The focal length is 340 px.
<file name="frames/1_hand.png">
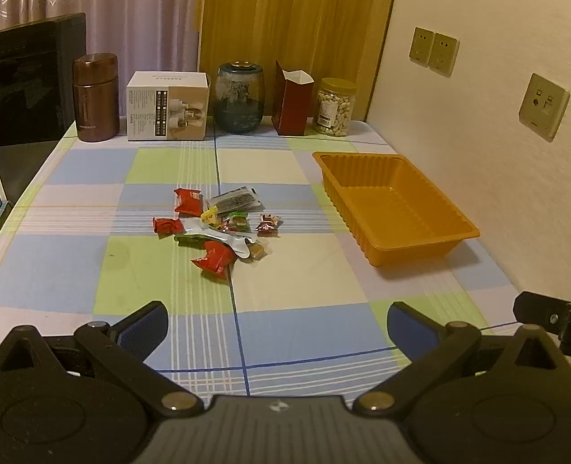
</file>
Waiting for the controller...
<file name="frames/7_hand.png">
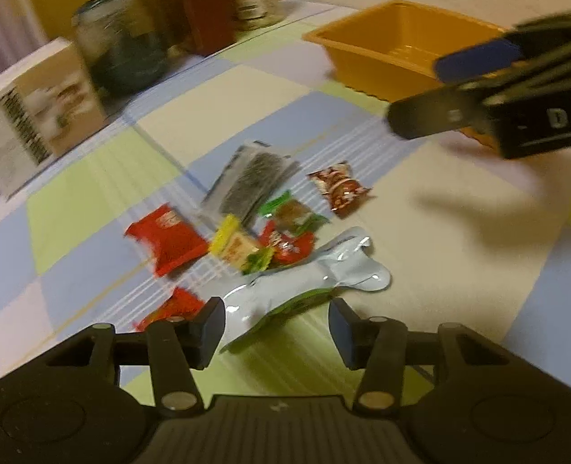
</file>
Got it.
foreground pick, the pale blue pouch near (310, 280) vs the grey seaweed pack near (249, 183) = the pale blue pouch
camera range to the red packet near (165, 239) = 0.234 m
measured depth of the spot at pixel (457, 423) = 0.050 m
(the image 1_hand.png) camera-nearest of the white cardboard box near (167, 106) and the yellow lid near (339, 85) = the white cardboard box
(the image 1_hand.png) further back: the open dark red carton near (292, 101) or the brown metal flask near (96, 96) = the open dark red carton
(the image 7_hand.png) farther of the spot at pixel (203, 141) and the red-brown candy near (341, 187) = the spot at pixel (203, 141)
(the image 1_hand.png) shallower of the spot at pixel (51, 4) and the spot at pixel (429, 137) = the spot at pixel (429, 137)
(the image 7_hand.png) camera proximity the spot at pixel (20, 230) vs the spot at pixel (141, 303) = the spot at pixel (141, 303)
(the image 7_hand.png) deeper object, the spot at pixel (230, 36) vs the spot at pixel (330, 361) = the spot at pixel (230, 36)
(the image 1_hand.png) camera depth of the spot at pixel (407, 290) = 0.456 m
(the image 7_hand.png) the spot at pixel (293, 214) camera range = 0.236 m
